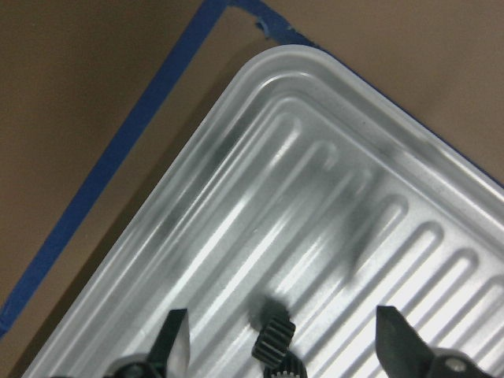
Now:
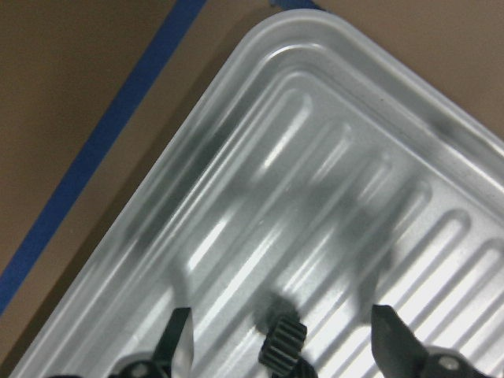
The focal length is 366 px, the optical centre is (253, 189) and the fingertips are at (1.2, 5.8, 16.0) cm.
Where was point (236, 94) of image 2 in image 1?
[234, 117]
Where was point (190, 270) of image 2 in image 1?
[192, 272]
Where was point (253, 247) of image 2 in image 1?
[248, 253]
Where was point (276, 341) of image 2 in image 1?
[267, 337]
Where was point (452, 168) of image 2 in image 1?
[427, 184]
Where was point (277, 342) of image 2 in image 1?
[268, 338]
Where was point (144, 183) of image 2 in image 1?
[155, 191]
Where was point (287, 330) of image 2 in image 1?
[277, 328]
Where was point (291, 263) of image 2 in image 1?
[282, 267]
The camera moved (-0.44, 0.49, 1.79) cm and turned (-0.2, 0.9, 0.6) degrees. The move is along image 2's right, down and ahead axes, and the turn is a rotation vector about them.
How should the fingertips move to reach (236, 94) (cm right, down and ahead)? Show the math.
In image 1: (234, 117)
Lens distortion: small
With the camera's turn undone = (234, 117) rotated by (0.2, -0.9, -0.6) degrees = (227, 116)
Parallax in y = 116 - 94 = 22 px
Pixels from centre = 116 - 189 = -73 px
Depth = (focal length * move down - pixels from centre * move ahead) / parallax = (366 * 0.49 - (-73) * 1.79) / 22 = (179.34 - (-130.67)) / 22 = 310.01 / 22 = 14.1 cm
Right of the camera = (x - centre x) * depth / focal length = (236 - 253) * 14.1 / 366 = -0.7 cm
Down from the camera = (y - centre y) * depth / focal length = (94 - 189) * 14.1 / 366 = -3.7 cm
From the fingertips = (right, down, depth) - fingertips = (-0.7, -3.7, 14.1) - (1.2, 5.8, 16.0) = (-1.9, -9.5, -1.9) cm
Between the fingers? no
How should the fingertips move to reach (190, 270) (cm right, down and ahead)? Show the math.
In image 1: (192, 272)
Lens distortion: small
With the camera's turn undone = (192, 272) rotated by (0.2, -0.9, -0.6) degrees = (187, 272)
Parallax in x = 187 - 190 = -3 px, too small to triangulate
Estimated depth: about 15.6 cm
Right of the camera = (x - centre x) * depth / focal length = (190 - 253) * 15.6 / 366 = -2.7 cm
Down from the camera = (y - centre y) * depth / focal length = (270 - 189) * 15.6 / 366 = 3.5 cm
From the fingertips = (right, down, depth) - fingertips = (-2.7, 3.5, 15.6) - (1.2, 5.8, 16.0) = (-3.9, -2.3, -0.4) cm
Between the fingers? no
